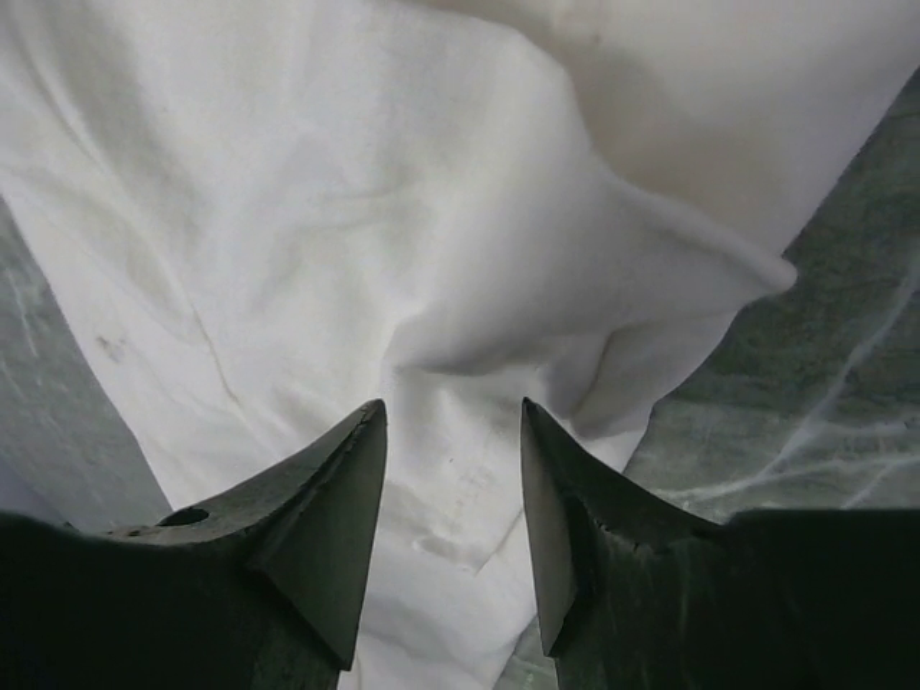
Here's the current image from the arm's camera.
How far forward along the approach axis does the cloth seen at (295, 209) sit relative to the gripper's fingertips (meters)?
0.034
Where does the cloth seen at (295, 209) sit laterally compared with the fingertips (meters)? Use signs: + is right.
-0.039
